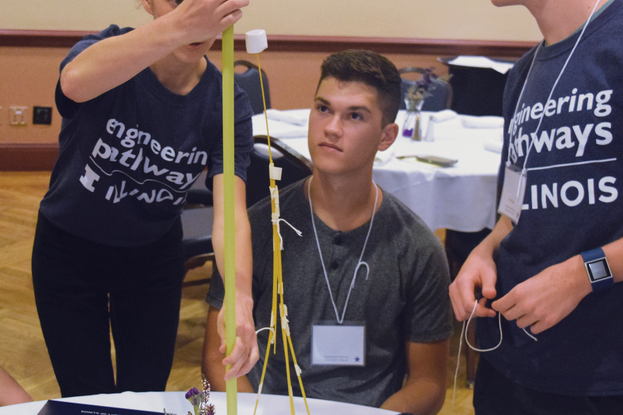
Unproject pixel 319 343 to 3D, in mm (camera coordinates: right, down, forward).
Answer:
(14, 272, 1604)

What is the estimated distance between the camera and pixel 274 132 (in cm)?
325

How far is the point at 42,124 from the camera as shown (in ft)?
17.2

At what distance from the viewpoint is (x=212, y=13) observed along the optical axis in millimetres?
1016

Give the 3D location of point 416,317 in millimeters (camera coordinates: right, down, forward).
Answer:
(216, 228, 1666)

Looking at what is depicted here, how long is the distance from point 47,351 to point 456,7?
169 inches

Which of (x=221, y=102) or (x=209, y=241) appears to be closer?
(x=221, y=102)

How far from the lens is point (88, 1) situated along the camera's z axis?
512cm

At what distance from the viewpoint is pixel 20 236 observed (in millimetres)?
4096

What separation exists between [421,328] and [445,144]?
5.50 feet

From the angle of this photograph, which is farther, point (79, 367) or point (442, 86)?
point (442, 86)

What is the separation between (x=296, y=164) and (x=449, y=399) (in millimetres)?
980

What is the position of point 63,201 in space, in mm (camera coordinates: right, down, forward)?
(-512, -13, 1599)

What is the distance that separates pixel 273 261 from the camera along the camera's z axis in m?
1.65

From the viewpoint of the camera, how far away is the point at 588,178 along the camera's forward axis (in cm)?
129

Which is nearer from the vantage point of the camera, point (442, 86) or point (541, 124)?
point (541, 124)

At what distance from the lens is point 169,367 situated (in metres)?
1.80

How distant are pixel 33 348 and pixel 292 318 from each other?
162cm

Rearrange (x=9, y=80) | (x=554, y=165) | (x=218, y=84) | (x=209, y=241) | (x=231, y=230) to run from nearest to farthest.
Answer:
(x=231, y=230) < (x=554, y=165) < (x=218, y=84) < (x=209, y=241) < (x=9, y=80)

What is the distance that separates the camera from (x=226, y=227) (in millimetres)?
1068

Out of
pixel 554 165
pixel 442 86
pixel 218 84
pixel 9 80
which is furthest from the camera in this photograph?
pixel 9 80

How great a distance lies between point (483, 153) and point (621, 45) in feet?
6.09

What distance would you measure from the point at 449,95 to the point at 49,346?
2.96 meters
